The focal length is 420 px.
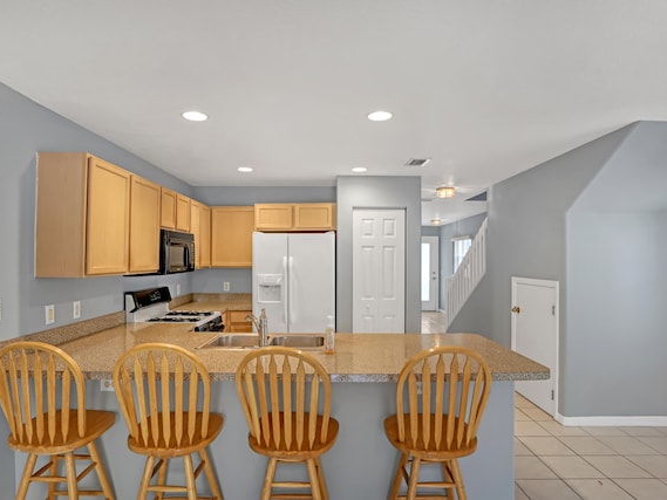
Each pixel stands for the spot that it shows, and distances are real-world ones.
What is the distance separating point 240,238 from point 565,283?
133 inches

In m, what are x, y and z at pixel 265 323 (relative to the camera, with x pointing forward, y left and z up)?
(2.84, 0.46, -0.50)

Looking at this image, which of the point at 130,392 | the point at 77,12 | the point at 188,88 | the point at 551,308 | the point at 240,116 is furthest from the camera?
the point at 551,308

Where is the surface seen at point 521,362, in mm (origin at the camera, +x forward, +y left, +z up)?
(2251, -979, -588)

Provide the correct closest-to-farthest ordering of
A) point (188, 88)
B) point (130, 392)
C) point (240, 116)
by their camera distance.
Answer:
point (130, 392), point (188, 88), point (240, 116)

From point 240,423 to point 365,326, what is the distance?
100 inches

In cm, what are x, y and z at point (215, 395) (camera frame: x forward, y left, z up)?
(227, 64, -78)

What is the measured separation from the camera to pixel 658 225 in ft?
12.3

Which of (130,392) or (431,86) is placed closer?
(130,392)

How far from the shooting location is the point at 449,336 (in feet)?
9.87

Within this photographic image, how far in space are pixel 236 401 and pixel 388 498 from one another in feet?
3.17

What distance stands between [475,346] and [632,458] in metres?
1.70

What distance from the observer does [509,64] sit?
1998 millimetres

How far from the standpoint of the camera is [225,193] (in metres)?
5.21

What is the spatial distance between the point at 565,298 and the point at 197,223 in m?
3.62

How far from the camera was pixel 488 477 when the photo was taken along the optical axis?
92.5 inches

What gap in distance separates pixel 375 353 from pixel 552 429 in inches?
87.7

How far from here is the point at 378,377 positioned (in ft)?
6.59

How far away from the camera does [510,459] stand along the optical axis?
235 centimetres

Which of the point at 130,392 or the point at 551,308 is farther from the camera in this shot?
the point at 551,308

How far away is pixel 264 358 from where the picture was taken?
2232 millimetres

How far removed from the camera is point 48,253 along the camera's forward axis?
2378 millimetres

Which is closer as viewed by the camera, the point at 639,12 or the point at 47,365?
the point at 639,12
